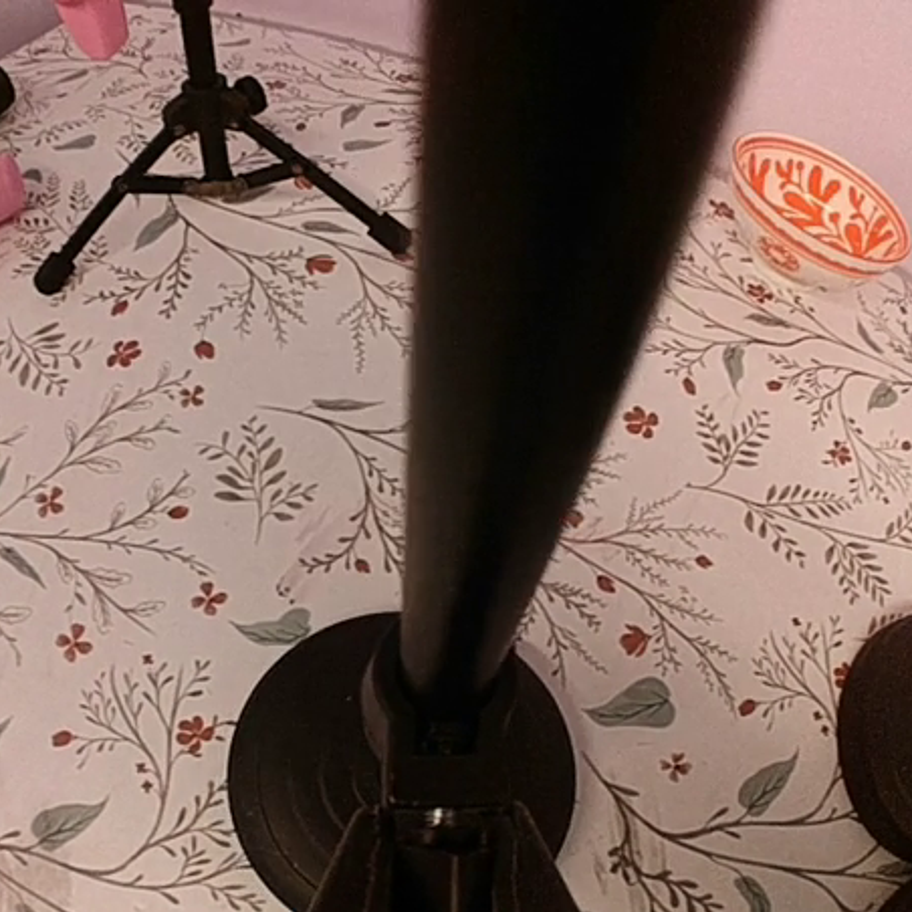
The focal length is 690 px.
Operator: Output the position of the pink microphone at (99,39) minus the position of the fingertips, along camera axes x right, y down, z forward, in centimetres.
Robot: [-12.7, -21.9, 10.9]
